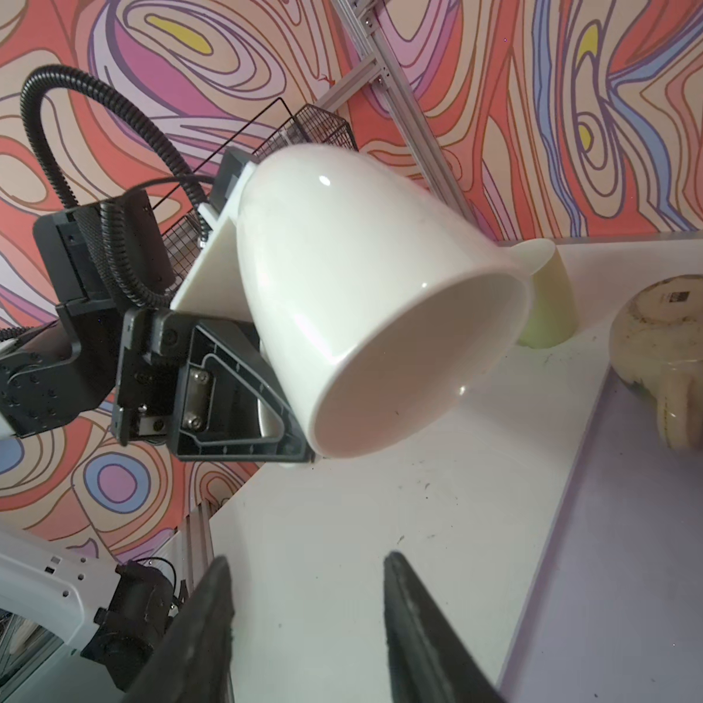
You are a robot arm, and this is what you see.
My fingers vs the lilac tray at <688, 601>: how far apart, left to right? Answer in a sentence.
=> It's 24.8 cm to the right.
Measure how far the mug at <699, 343> is from the gripper's fingertips. Tell me briefly.
=> Approximately 34.4 cm.
For the gripper to line up with the lilac tray at <688, 601>, what vertical move in the gripper's own frame is needed? Tell me briefly.
=> Should be 15.7 cm down.
